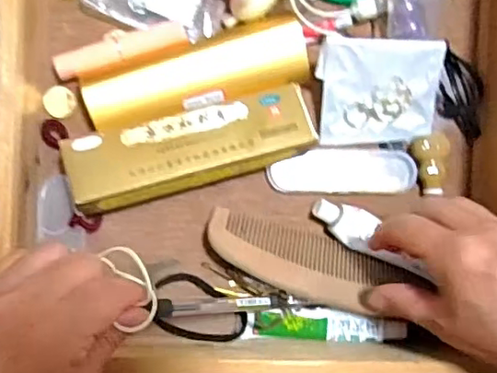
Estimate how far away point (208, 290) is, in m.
0.38
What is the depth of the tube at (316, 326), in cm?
39.0
